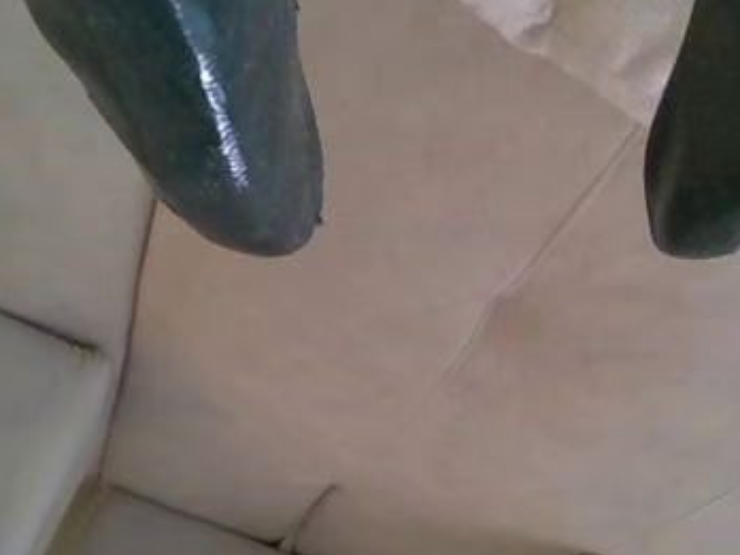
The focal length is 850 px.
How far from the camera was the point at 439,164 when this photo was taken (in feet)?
1.937

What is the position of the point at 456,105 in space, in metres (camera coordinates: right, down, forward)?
(0.055, -0.109, 0.547)

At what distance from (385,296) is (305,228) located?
2.061 ft

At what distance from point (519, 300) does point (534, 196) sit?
0.117 meters

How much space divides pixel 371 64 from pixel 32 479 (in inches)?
23.27

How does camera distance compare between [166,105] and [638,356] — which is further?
[638,356]

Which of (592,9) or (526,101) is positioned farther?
(526,101)

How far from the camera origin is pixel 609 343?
27.02 inches

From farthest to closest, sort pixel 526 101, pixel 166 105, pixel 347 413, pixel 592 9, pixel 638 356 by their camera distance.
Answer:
1. pixel 347 413
2. pixel 638 356
3. pixel 526 101
4. pixel 592 9
5. pixel 166 105

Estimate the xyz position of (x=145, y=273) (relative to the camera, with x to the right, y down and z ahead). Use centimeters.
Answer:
(-21.9, -0.4, 84.4)

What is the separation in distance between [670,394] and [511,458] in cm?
19.7

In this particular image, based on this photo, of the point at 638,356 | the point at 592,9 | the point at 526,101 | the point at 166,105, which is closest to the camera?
the point at 166,105

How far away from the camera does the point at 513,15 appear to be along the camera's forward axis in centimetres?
35.9

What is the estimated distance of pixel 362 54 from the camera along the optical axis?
537 millimetres

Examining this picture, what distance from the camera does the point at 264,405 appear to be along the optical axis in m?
0.912

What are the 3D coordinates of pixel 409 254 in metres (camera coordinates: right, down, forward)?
(0.031, -0.018, 0.674)

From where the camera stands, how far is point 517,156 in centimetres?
56.6

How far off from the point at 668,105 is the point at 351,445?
0.852 m

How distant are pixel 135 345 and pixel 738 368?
610 millimetres

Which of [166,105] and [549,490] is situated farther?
[549,490]

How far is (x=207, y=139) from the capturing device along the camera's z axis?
0.229ft

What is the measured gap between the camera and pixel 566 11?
1.159 feet

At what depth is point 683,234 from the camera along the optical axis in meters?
0.097
